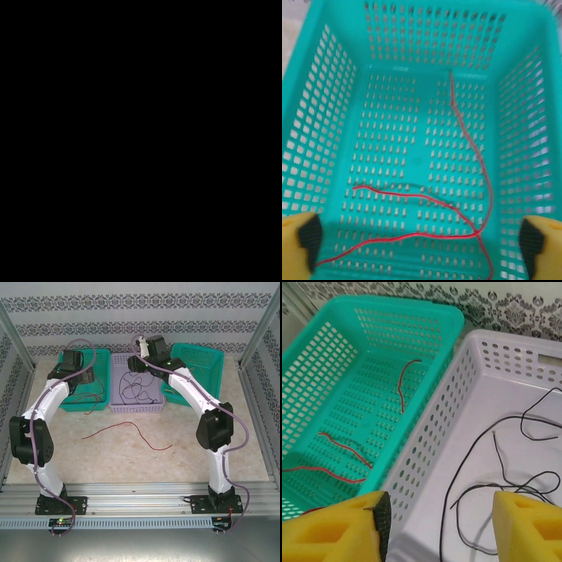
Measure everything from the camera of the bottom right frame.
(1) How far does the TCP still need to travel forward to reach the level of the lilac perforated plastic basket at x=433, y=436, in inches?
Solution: 8.3 inches
